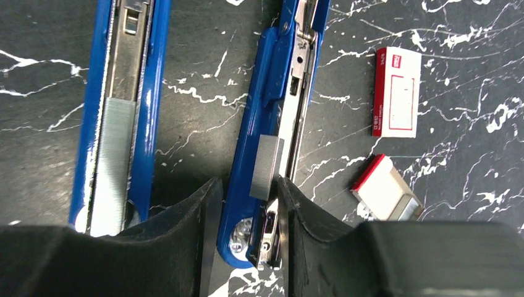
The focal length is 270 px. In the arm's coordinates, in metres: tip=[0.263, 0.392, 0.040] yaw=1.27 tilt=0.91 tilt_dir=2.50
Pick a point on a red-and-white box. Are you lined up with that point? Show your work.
Red-and-white box: pixel (399, 61)
Where the gripper would land if it went straight down: (242, 180)
Gap right in the image: about 0.129 m
Gap up in the image: about 0.085 m
Image right, in the arm's axes = (cos(yaw), sin(yaw)) = (cos(1.27), sin(1.27)) = (0.296, 0.955)
Image up, in the arm's axes = (-sin(yaw), cos(yaw)) = (-0.955, 0.296)
Move = gap right * image right + gap up * image up = 0.129 * (0.296, 0.955) + 0.085 * (-0.955, 0.296) = (-0.043, 0.148) m
Target = tip + move = (0.263, 0.392) + (-0.043, 0.148) = (0.220, 0.540) m
Length of the move = sqrt((-0.043)^2 + 0.148^2) = 0.154 m
Lined up (within 0.02 m)? 0.154 >= 0.02, so no
